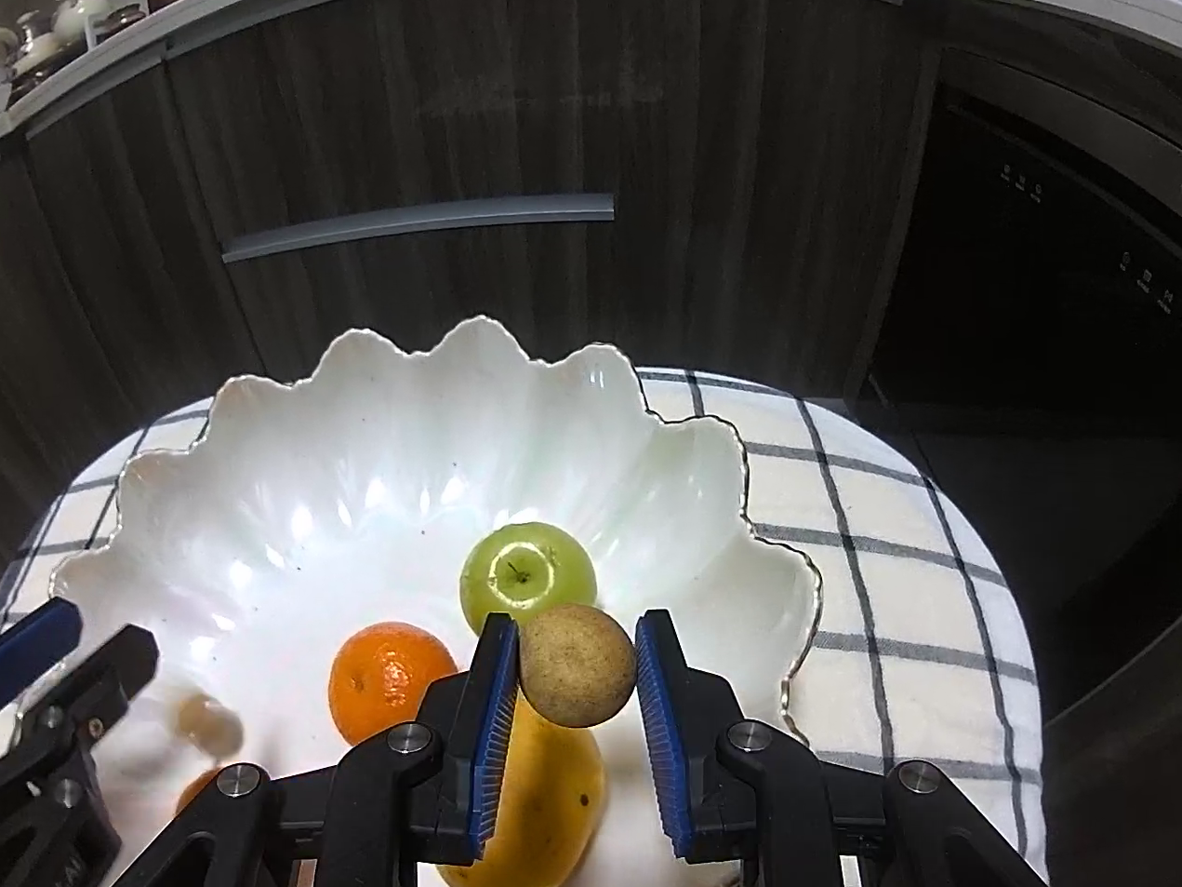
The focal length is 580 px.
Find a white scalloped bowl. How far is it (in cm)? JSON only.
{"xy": [331, 503], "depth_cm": 25.3}
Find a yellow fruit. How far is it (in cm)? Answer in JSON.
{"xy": [553, 788], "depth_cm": 14.6}
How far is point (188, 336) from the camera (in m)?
0.80
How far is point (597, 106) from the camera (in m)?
0.58
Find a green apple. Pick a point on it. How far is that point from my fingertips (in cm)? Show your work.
Where the fingertips would meet: at (579, 636), depth ≈ 12.9 cm
Green apple: at (522, 570), depth ≈ 18.5 cm
Ahead = object depth − fingertip depth = 18.5 − 12.9 = 5.6 cm
Right of the fingertips ≈ -1.8 cm
Down from the fingertips ≈ -0.7 cm
Straight-line distance = √(ahead² + right² + down²) = √(5.6² + (-1.8)² + (-0.7)²) = 5.9 cm
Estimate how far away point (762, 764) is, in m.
0.07
